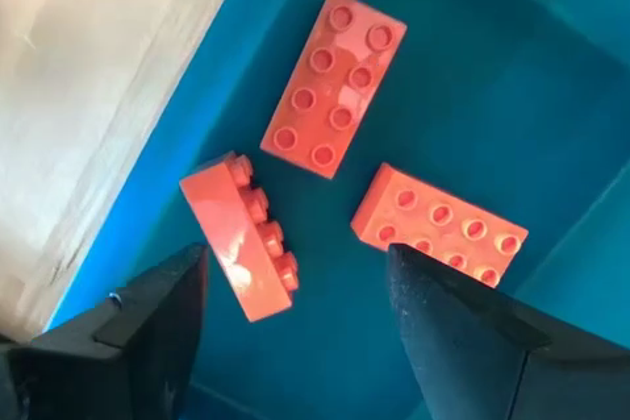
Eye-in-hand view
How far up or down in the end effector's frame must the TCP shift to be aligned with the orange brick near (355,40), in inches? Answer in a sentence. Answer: It's 2.1 in up in the gripper's frame.
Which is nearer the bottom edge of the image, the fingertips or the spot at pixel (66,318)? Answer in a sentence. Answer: The spot at pixel (66,318) is closer to the bottom edge than the fingertips.
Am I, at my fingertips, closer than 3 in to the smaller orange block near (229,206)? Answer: Yes.
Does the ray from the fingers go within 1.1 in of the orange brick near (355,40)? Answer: No.
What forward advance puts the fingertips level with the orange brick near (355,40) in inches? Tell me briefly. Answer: Approximately 2.8 in.
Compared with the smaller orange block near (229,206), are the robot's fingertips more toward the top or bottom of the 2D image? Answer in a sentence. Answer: The robot's fingertips are closer to the bottom edge than the smaller orange block near (229,206).
